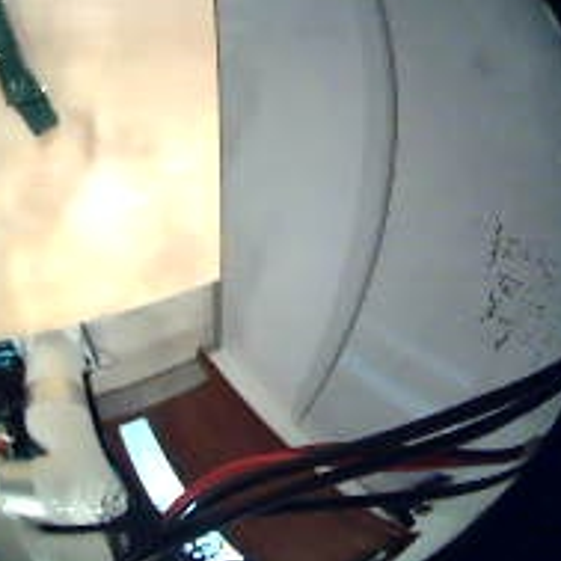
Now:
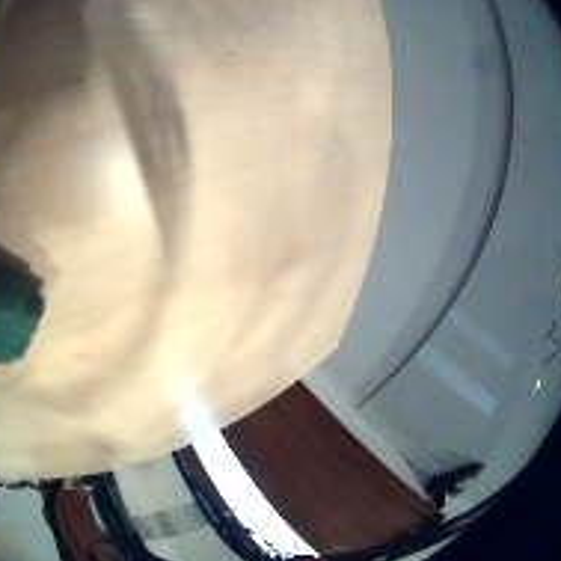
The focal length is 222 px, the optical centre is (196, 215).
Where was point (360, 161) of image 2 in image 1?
[185, 124]
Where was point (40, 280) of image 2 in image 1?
[58, 124]
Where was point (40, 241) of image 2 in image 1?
[63, 114]
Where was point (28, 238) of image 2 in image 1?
[61, 112]
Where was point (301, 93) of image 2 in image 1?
[146, 93]
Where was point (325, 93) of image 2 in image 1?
[158, 94]
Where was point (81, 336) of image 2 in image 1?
[60, 149]
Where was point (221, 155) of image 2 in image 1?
[115, 106]
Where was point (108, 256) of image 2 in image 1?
[78, 123]
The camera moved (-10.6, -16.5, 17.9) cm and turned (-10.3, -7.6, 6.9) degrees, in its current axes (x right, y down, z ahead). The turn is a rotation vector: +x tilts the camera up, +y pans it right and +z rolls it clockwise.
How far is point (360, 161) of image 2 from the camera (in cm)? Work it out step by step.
Match in image 1: (185, 124)
Lens distortion: too large to triangulate
Estimated depth ~ 12.5 cm
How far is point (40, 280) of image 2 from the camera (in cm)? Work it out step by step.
Match in image 1: (58, 124)
Lens distortion: too large to triangulate
Estimated depth ~ 6.7 cm
